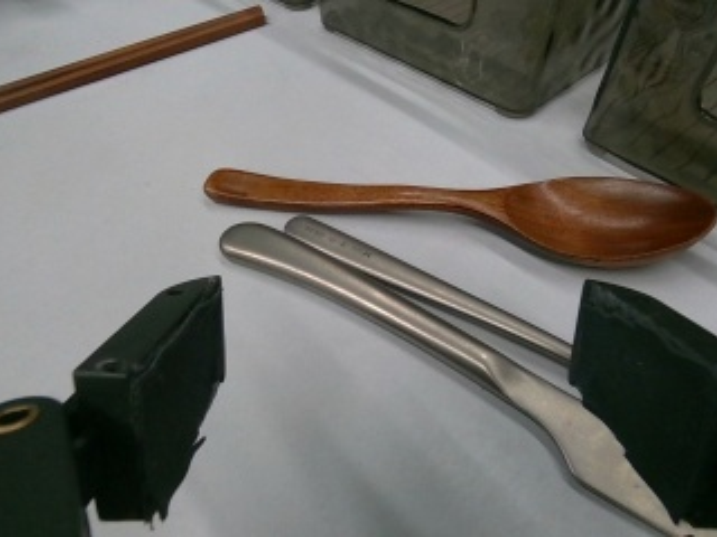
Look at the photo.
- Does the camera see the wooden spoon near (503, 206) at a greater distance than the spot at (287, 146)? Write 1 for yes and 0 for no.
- 0
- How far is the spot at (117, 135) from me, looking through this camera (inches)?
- 9.3 in from the camera.
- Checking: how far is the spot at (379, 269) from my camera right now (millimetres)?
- Approximately 168 mm.
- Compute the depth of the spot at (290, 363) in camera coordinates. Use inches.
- It's about 5.9 in away.
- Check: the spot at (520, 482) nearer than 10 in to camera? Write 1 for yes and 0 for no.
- 1
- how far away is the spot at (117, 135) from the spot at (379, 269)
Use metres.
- Estimated: 0.157 m.
